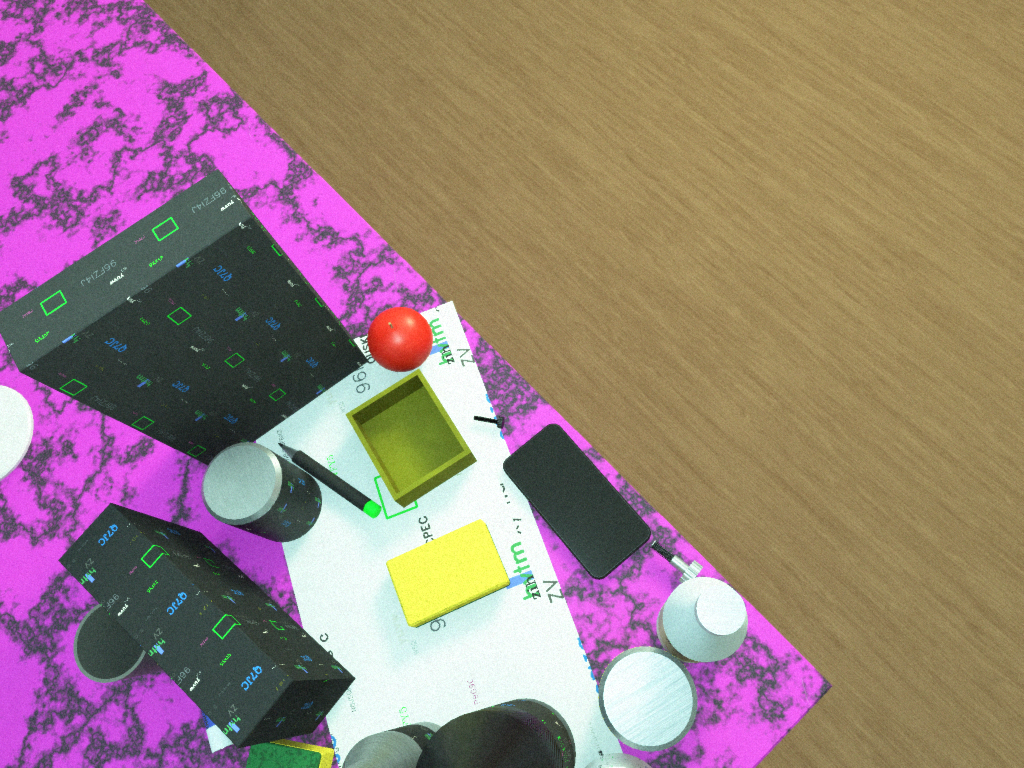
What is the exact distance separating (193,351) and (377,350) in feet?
0.613

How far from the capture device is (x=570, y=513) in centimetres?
75.5

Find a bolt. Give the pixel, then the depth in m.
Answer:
(678, 563), 0.720 m

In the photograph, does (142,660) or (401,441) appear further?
(401,441)

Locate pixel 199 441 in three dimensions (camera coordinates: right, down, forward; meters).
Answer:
(-0.299, 0.055, 0.764)

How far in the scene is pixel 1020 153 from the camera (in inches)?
70.65

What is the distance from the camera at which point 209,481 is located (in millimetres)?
702

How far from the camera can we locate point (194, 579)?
640 millimetres

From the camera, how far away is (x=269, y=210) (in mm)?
925

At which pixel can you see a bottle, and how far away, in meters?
[702,621], 0.500 meters

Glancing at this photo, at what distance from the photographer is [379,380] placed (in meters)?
0.834

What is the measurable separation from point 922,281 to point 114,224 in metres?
1.564

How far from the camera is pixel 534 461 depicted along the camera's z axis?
776 millimetres

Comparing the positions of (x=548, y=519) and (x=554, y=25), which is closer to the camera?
(x=548, y=519)

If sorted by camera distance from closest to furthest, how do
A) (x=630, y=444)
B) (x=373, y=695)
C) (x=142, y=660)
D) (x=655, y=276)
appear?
(x=142, y=660) < (x=373, y=695) < (x=630, y=444) < (x=655, y=276)

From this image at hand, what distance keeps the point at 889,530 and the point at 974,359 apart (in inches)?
16.23

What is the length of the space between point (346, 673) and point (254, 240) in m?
0.395

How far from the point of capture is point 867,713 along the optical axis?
146.0cm

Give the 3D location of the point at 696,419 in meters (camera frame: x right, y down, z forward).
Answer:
(0.389, 0.075, 1.684)
